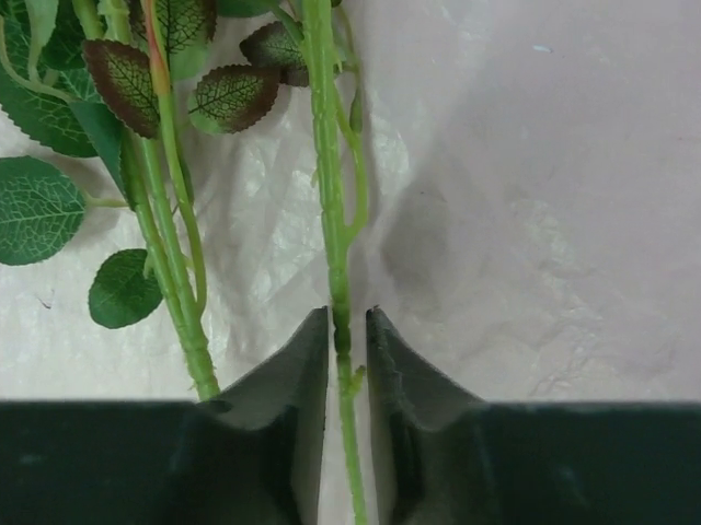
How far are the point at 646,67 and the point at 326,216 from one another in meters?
0.109

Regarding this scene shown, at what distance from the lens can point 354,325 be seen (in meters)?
0.161

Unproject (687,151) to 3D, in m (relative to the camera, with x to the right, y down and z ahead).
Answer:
(0.108, -0.036, 0.150)

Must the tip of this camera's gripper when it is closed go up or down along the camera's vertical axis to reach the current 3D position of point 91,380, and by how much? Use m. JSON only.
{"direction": "down", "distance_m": 0.024}

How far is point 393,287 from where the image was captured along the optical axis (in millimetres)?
159

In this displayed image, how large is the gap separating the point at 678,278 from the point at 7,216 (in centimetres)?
21.4

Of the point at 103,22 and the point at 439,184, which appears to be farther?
the point at 439,184

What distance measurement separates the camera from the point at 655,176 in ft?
0.498

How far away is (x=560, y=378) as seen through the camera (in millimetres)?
167

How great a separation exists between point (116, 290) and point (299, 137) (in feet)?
0.227

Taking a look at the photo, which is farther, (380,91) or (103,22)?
(380,91)

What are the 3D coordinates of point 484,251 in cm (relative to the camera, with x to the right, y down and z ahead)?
(4.4, -0.4, 15.7)

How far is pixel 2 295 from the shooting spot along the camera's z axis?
0.511 ft

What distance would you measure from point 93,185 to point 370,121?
88 millimetres

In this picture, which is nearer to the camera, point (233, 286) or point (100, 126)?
point (100, 126)

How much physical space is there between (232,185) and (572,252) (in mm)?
113

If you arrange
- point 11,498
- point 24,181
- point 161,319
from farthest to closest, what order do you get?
point 161,319
point 24,181
point 11,498

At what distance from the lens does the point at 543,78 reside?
0.145 meters

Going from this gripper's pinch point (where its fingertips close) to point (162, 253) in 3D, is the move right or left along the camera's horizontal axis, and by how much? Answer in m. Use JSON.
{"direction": "left", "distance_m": 0.050}

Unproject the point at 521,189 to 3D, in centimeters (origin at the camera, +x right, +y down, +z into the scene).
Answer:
(5.5, -2.3, 15.2)

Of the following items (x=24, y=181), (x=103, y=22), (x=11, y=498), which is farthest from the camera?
(x=24, y=181)

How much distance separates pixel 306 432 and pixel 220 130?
89 millimetres

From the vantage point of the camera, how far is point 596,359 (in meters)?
0.165

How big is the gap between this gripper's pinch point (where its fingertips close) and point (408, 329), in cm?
2.5

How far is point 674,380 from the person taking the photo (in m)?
0.167

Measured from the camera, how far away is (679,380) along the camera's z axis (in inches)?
6.56

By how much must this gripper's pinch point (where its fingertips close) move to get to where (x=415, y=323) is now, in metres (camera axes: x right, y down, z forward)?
(0.024, 0.003, 0.013)
